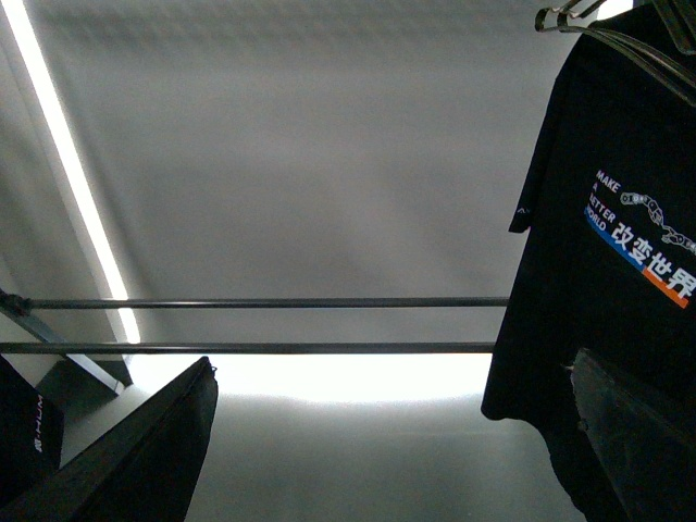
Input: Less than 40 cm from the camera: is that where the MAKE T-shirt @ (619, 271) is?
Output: Nope.
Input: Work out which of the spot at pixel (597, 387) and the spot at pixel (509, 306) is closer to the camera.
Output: The spot at pixel (597, 387) is nearer the lens.
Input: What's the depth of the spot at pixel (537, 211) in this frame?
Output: The depth is 71 cm.
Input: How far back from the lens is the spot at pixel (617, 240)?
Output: The spot at pixel (617, 240) sits about 60 cm away.
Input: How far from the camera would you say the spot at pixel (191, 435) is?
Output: That's 9 cm.
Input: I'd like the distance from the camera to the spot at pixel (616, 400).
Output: About 8 cm.
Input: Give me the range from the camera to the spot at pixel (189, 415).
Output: It's about 9 cm away.
